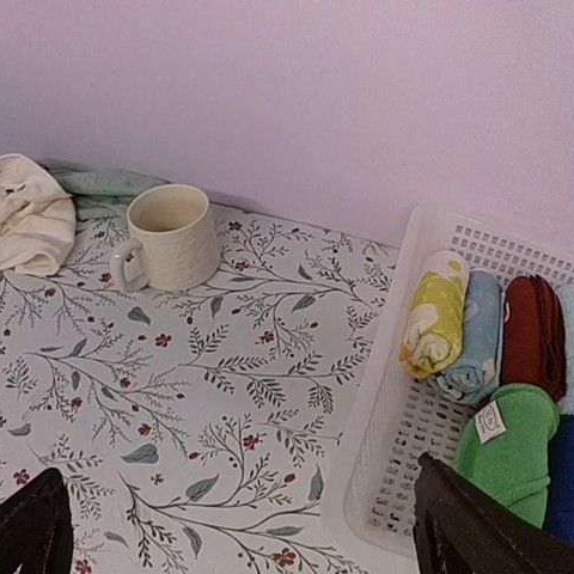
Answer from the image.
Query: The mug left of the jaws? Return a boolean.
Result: true
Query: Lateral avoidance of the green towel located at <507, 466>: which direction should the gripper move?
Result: left
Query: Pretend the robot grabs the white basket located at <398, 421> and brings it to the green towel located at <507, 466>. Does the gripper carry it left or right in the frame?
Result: right
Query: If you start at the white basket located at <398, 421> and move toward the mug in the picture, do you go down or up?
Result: up
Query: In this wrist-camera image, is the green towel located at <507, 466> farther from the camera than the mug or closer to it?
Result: closer
